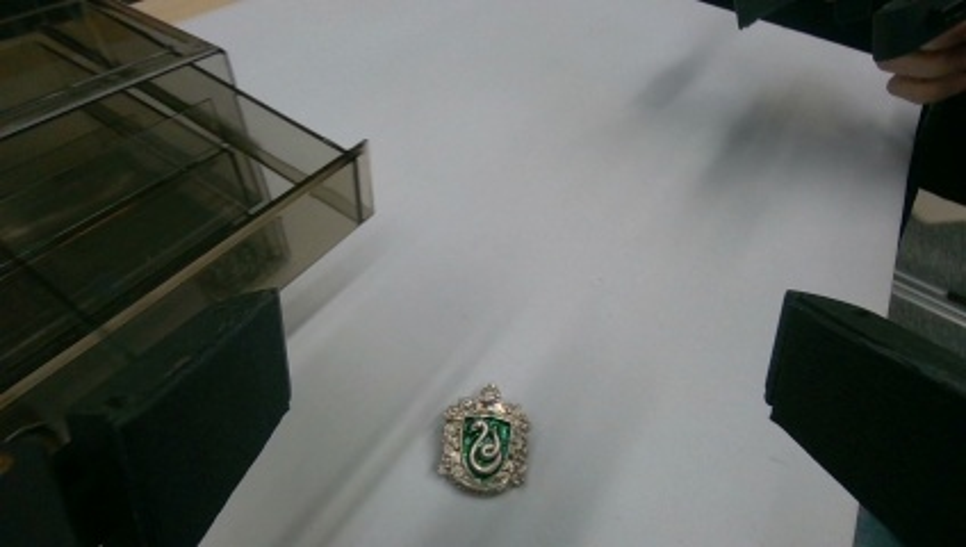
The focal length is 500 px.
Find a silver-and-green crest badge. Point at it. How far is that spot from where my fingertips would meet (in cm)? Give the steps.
Where the fingertips would meet: at (525, 306), depth: about 11.4 cm
Silver-and-green crest badge: at (488, 425), depth: about 18.6 cm
Forward = object depth - fingertip depth = 18.6 - 11.4 = 7.2 cm
Right of the fingertips: about -0.8 cm
Down from the fingertips: about 4.9 cm
Total distance = sqrt(forward^2 + right^2 + down^2) = sqrt(7.2^2 + (-0.8)^2 + 4.9^2) = 8.7 cm
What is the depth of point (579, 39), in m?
0.415
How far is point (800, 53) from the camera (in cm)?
43.9
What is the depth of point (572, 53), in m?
0.399
